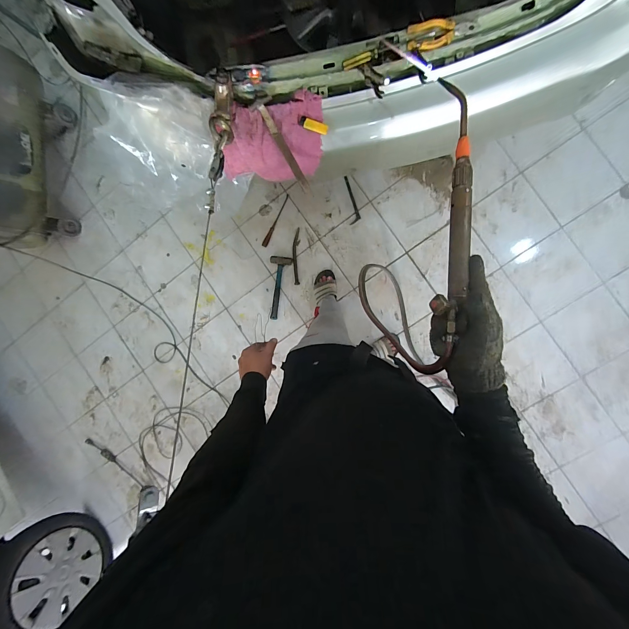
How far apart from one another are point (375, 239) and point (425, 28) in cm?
82.4

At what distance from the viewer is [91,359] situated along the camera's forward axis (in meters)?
1.692

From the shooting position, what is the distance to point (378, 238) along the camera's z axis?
4.799 feet

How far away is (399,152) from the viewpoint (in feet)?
4.532

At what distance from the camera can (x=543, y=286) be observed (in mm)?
1399

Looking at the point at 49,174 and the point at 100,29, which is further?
the point at 49,174

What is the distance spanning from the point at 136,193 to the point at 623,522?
261.5 cm

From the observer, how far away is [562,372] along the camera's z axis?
1386mm

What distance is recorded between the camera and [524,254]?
1402 millimetres

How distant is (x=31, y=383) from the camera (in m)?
1.758

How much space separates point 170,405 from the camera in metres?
1.647

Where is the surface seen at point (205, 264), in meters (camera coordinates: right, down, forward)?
(-0.573, -0.264, 1.508)

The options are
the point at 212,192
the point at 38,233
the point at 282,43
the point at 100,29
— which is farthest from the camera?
the point at 38,233

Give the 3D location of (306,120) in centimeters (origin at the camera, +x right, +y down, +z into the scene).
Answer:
(-2.2, -53.8, 79.7)

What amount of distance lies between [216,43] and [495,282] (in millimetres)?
1506

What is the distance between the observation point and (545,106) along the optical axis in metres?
1.239

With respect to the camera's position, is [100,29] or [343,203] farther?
[343,203]

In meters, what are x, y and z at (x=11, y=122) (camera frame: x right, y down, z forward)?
(-1.479, -0.938, 1.402)

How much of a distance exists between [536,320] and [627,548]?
1165mm

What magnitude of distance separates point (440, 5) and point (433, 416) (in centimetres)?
132.5

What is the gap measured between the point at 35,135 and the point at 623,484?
346.8 centimetres

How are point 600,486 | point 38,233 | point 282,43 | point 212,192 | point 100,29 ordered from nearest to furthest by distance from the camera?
point 212,192
point 100,29
point 282,43
point 600,486
point 38,233

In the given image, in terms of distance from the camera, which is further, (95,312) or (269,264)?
(95,312)
